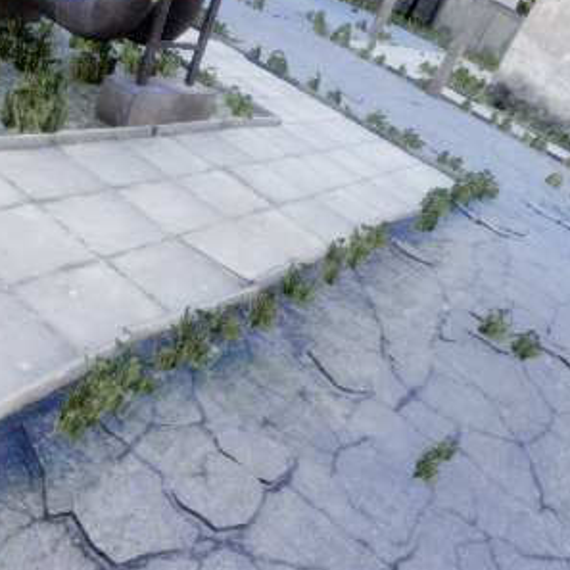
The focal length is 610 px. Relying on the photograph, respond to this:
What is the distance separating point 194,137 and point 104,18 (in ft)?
6.67

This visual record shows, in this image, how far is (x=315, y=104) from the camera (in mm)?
13488

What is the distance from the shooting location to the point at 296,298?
635 centimetres

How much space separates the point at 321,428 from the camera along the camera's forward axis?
497 cm

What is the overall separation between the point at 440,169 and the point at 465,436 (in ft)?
27.4

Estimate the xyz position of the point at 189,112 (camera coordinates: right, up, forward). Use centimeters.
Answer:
(-142, 257, 890)

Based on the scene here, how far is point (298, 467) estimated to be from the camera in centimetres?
454

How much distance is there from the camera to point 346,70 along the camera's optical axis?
18.5 m

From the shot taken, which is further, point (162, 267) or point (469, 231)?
point (469, 231)

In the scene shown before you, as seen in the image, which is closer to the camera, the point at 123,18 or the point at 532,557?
the point at 532,557

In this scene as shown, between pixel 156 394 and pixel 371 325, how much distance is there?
9.22ft

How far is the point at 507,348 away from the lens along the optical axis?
731 centimetres

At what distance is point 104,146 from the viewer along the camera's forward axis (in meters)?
7.59

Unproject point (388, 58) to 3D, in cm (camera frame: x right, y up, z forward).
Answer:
(418, 921, 2430)

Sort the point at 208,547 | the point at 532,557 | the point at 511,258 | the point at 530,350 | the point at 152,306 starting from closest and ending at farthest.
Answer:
the point at 208,547 < the point at 532,557 < the point at 152,306 < the point at 530,350 < the point at 511,258

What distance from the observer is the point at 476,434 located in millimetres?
5730

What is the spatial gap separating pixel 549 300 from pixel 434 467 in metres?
5.33

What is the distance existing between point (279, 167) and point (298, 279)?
10.3 ft

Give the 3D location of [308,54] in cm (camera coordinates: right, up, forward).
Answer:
(69, 700, 1814)

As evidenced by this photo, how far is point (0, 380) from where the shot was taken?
4.12m

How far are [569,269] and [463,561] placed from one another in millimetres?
7711

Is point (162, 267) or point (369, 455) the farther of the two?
point (162, 267)

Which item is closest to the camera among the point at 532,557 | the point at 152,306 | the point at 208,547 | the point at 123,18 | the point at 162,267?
the point at 208,547
